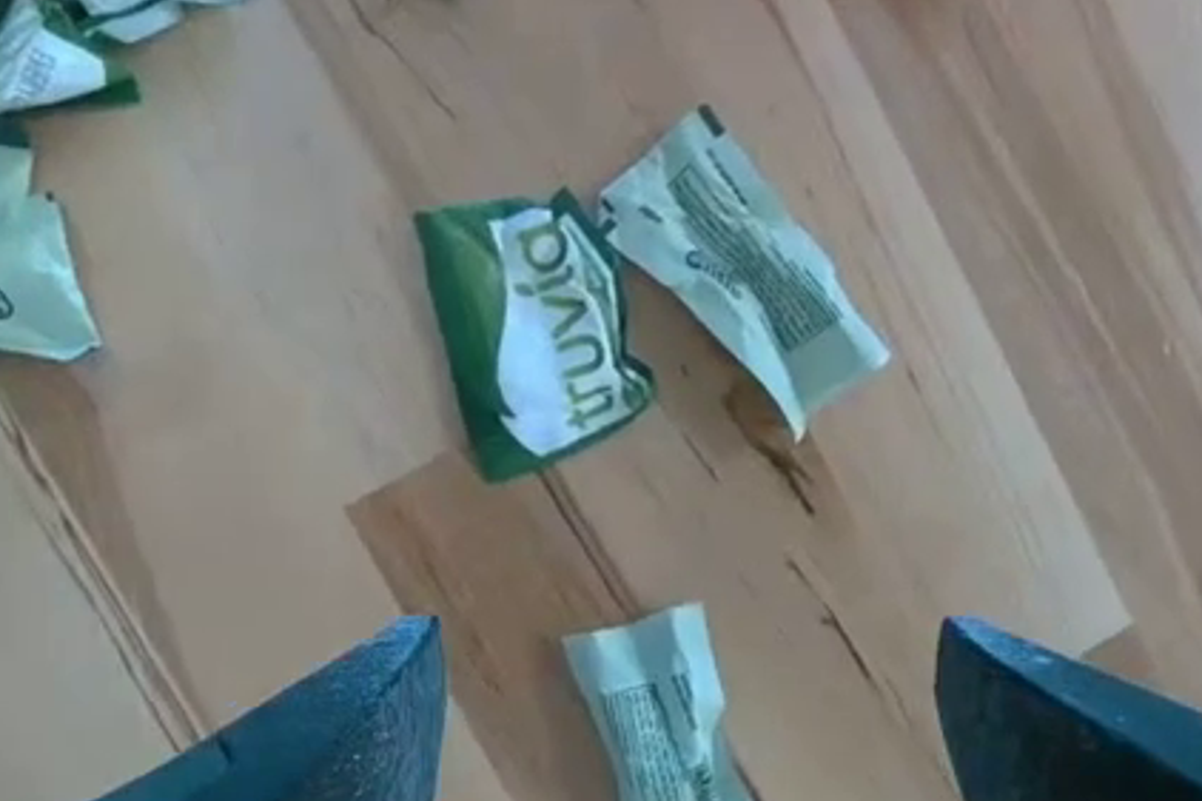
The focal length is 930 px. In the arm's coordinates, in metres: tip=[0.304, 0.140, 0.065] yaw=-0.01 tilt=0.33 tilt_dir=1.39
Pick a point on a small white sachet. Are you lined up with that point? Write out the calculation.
Small white sachet: pixel (667, 759)
Where the gripper would land: (646, 574)
Error right in the image ≈ 0.003 m
Error up in the image ≈ -0.037 m
Image right, in the arm's axes = (cos(yaw), sin(yaw)) = (cos(-0.01), sin(-0.01)) = (1.000, -0.010)
Image up, in the arm's axes = (-sin(yaw), cos(yaw)) = (0.010, 1.000)
Move = error right × image right + error up × image up = 0.003 × (1.000, -0.010) + (-0.037) × (0.010, 1.000) = (0.003, -0.037) m
Target = tip + move = (0.304, 0.140) + (0.003, -0.037) = (0.307, 0.103) m
Distance to move = √(0.003² + (-0.037)²) = 0.037 m
Lined up (within 0.02 m)? 0.037 ≥ 0.02, so no
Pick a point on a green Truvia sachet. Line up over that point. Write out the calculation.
Green Truvia sachet: pixel (534, 332)
Where the gripper would land: (646, 574)
Error right in the image ≈ -0.022 m
Error up in the image ≈ 0.046 m
Image right, in the arm's axes = (cos(yaw), sin(yaw)) = (cos(-0.01), sin(-0.01)) = (1.000, -0.010)
Image up, in the arm's axes = (-sin(yaw), cos(yaw)) = (0.010, 1.000)
Move = error right × image right + error up × image up = -0.022 × (1.000, -0.010) + 0.046 × (0.010, 1.000) = (-0.022, 0.046) m
Target = tip + move = (0.304, 0.140) + (-0.022, 0.046) = (0.282, 0.186) m
Distance to move = √((-0.022)² + 0.046²) = 0.051 m
Lined up already (within 0.02 m)? 0.051 ≥ 0.02, so no
